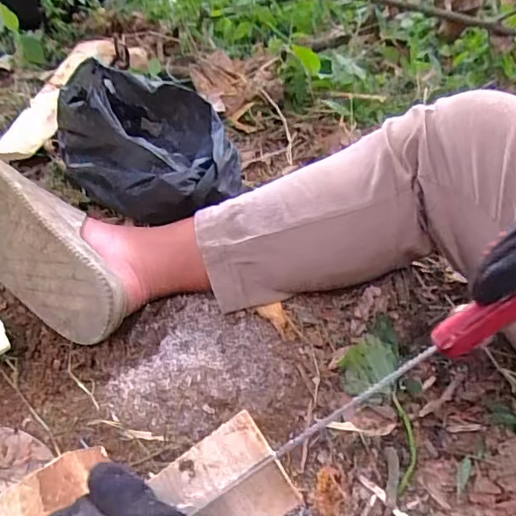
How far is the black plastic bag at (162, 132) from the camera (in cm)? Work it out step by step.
Edge pixels: (58, 144), (234, 144)
Real size ~ 23.4 cm
Size in pixels = 234 - 58 = 176 px
Focal length ~ 510 px
Distance = focal length * real size / size in pixels = 510 * 23.4 / 176 = 67.8 cm
